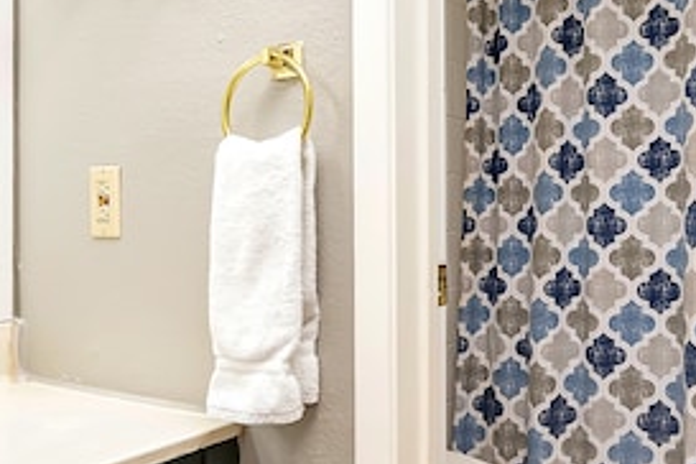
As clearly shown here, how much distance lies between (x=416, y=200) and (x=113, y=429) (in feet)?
1.79

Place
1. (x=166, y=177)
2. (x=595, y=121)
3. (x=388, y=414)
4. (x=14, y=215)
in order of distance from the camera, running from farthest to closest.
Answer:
(x=595, y=121), (x=14, y=215), (x=166, y=177), (x=388, y=414)

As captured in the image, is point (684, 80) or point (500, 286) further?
point (500, 286)

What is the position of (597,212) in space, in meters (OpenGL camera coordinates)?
(0.67, 0.05, -1.75)

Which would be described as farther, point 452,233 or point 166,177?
point 452,233

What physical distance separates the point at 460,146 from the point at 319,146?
1068 millimetres

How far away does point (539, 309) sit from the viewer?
1.85 meters

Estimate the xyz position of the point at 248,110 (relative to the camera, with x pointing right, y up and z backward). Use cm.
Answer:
(-14, 18, -108)

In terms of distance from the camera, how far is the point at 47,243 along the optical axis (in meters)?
1.38

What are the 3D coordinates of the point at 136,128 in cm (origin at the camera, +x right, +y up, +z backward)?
(-33, 17, -123)

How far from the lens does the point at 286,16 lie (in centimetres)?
102

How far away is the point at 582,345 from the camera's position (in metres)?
1.79

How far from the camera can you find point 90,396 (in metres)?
1.29

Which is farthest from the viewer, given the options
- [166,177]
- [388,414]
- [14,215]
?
[14,215]

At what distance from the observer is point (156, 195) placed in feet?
3.94

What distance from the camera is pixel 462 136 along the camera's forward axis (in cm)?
198

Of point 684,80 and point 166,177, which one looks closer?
point 166,177

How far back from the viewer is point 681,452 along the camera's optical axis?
5.36ft

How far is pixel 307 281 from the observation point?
0.98 m

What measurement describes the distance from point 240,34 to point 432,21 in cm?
30

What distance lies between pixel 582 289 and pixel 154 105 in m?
1.16

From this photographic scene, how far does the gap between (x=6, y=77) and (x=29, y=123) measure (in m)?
0.10

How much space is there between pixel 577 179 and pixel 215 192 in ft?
3.60
